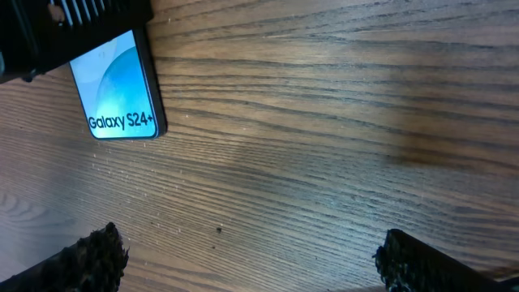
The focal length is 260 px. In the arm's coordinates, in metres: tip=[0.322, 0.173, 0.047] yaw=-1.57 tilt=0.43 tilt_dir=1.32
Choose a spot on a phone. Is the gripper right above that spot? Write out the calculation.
Phone: pixel (114, 70)
Where the gripper would land: (300, 178)
Gap right in the picture: about -0.125 m
Gap up in the picture: about 0.055 m
Picture right, in the arm's axes = (cos(yaw), sin(yaw)) = (cos(-1.57), sin(-1.57)) = (0.001, -1.000)
Picture up, in the arm's axes = (-sin(yaw), cos(yaw)) = (1.000, 0.001)
Move = gap right * picture right + gap up * picture up = -0.125 * (0.001, -1.000) + 0.055 * (1.000, 0.001) = (0.055, 0.125) m
Goal = tip + move = (0.322, 0.173) + (0.055, 0.125) = (0.377, 0.298) m
Distance to move = sqrt(0.055^2 + 0.125^2) = 0.137 m
Lined up (within 0.02 m)? 0.137 >= 0.02, so no
